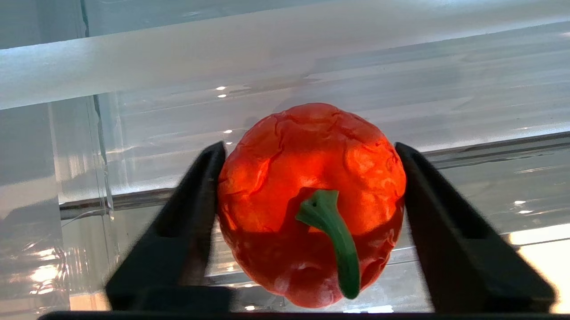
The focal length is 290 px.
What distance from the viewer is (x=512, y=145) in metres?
0.215

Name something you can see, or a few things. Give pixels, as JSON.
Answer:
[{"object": "curved green stem", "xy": [331, 235]}]

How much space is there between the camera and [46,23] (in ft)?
0.625

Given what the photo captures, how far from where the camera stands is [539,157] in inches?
8.58

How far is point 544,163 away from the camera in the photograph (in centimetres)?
21.8

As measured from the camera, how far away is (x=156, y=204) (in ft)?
0.698

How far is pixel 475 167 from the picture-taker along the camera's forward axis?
218 mm
